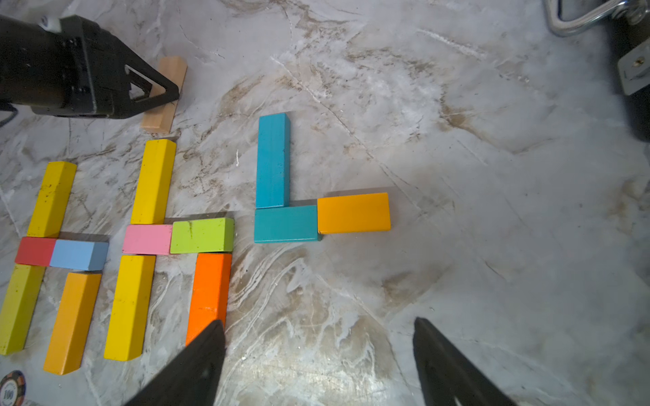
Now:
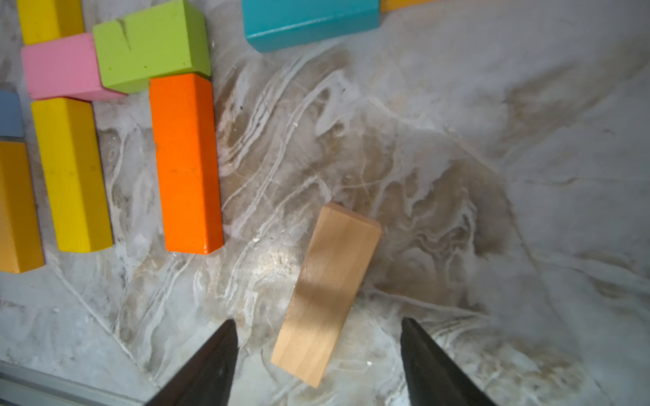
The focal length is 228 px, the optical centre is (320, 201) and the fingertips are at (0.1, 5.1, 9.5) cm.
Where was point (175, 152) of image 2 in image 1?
[204, 296]
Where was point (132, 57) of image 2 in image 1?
[191, 241]
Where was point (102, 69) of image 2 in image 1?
[172, 244]
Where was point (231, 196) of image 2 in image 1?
[232, 325]
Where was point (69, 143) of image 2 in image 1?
[138, 282]
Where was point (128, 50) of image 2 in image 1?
[190, 237]
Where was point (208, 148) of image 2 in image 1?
[223, 294]
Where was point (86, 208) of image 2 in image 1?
[134, 327]
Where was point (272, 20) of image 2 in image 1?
[268, 235]
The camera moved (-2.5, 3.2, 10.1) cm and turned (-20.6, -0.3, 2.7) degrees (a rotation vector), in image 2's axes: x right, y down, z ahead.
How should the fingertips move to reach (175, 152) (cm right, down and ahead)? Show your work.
Same point in image 1: (204, 296)
Lens distortion: small, but non-square pixels can throw off triangulation
Estimated depth: about 12.1 cm
Right of the camera = (x - centre x) * depth / focal length = (175 - 320) * 12.1 / 228 = -7.7 cm
Down from the camera = (y - centre y) * depth / focal length = (152 - 201) * 12.1 / 228 = -2.6 cm
From the fingertips = (right, down, depth) - fingertips = (-7.7, -2.6, 12.1) - (0.1, 5.1, 9.5) = (-7.8, -7.7, 2.6) cm
If I closed now, would that point be between the fingertips? no
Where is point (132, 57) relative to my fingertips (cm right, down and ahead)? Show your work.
Same point in image 1: (191, 241)
Lens distortion: small, but non-square pixels can throw off triangulation
Estimated depth: about 11.9 cm
Right of the camera: about -9.8 cm
Down from the camera: about -7.0 cm
From the fingertips = (right, down, depth) - fingertips = (-9.8, -7.0, 11.9) - (0.1, 5.1, 9.5) = (-9.9, -12.1, 2.4) cm
If I closed now, would that point be between the fingertips? no
